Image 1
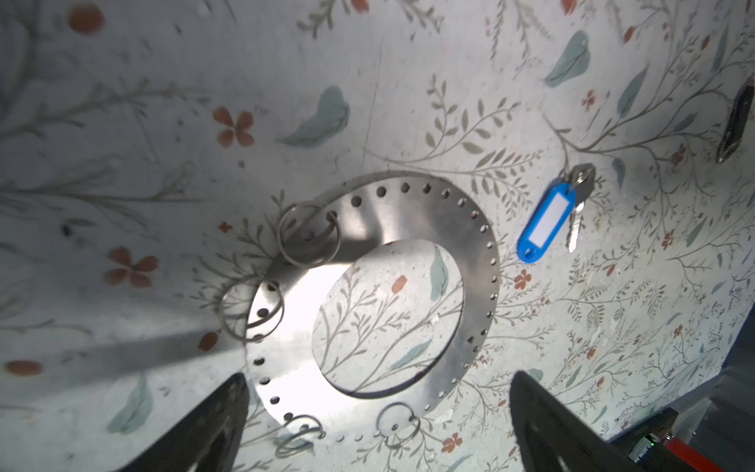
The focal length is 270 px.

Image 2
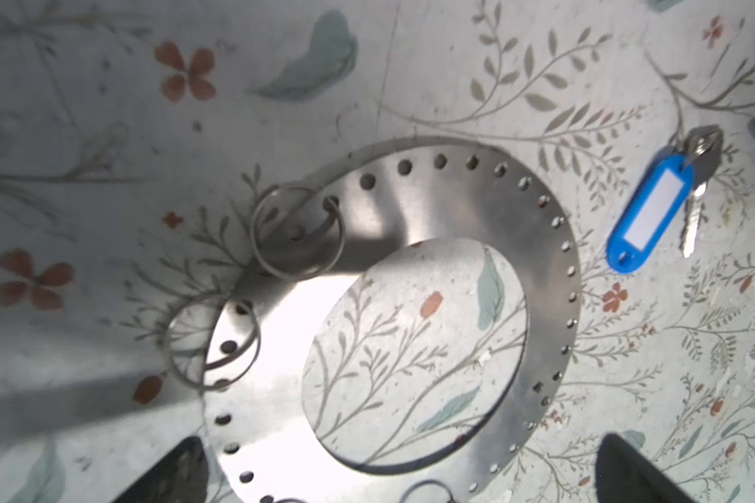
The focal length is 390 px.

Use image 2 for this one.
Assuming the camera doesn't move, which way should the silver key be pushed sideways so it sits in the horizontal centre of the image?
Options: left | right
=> left
